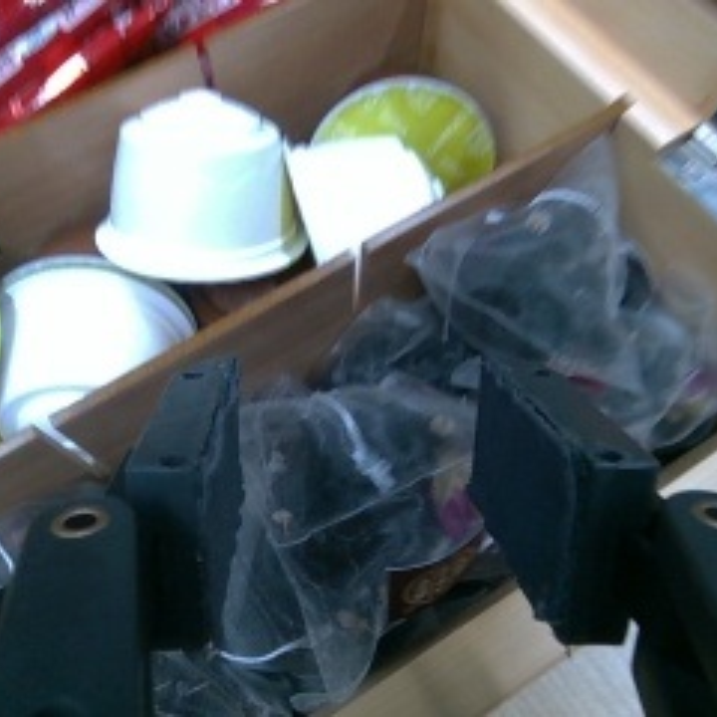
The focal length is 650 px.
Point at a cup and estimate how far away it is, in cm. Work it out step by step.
Position in the image: (201, 228)
Edge pixels: (201, 91), (201, 282)
Apparent size = 282 - 91 = 191 px
True size ≈ 4.5 cm
Depth = focal length · true size / apparent size = 650 · 4.5 / 191 = 15.3 cm
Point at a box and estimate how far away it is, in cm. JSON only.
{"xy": [581, 67], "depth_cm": 14.6}
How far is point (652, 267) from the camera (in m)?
0.151
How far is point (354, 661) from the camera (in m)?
0.111
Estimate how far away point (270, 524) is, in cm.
10.7
